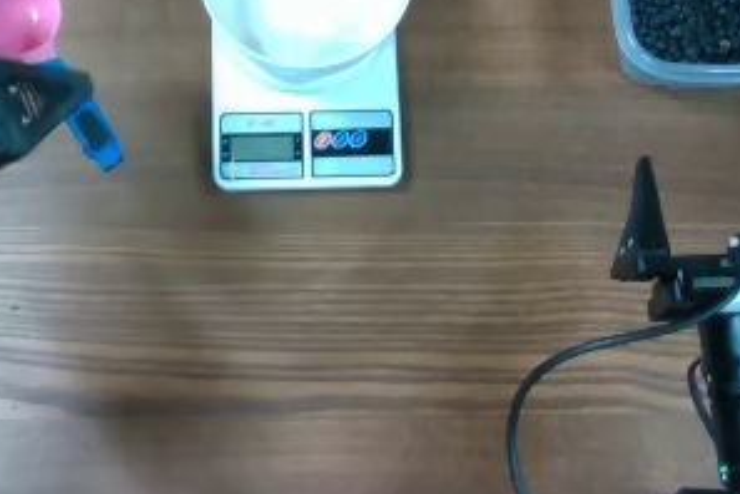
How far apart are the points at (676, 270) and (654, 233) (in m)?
0.027
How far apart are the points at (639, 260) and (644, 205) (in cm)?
4.1
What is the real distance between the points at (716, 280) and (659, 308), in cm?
4.5
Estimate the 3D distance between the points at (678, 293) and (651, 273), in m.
0.028
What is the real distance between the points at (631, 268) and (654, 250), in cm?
1.8
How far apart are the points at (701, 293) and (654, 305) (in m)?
0.048
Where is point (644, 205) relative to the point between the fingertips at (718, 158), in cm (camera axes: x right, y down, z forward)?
-5.9, 2.9, -3.1
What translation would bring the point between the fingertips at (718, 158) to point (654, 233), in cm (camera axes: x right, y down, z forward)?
-5.7, 4.5, -4.6
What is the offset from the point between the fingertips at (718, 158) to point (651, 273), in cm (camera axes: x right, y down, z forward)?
-5.6, 7.1, -3.6
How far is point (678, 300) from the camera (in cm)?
68.5
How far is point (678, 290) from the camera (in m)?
0.679
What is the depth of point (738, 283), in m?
0.676
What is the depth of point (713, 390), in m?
0.683
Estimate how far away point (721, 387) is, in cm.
68.4
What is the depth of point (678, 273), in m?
0.680
